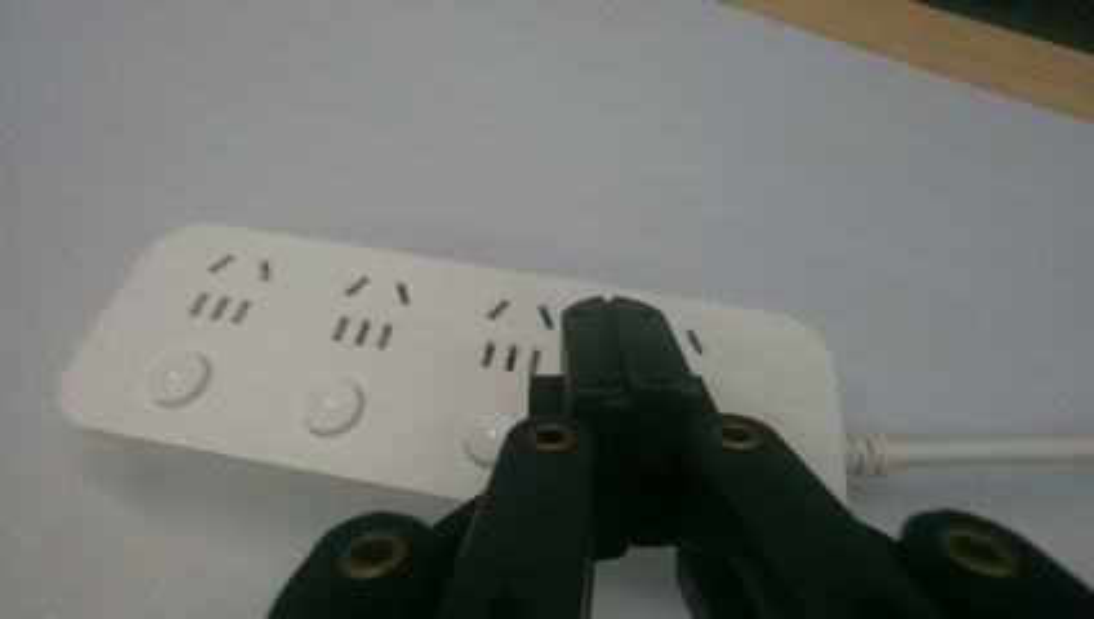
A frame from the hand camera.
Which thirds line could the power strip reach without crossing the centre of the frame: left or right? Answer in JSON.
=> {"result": "left"}
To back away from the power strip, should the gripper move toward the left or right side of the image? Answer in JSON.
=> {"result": "right"}
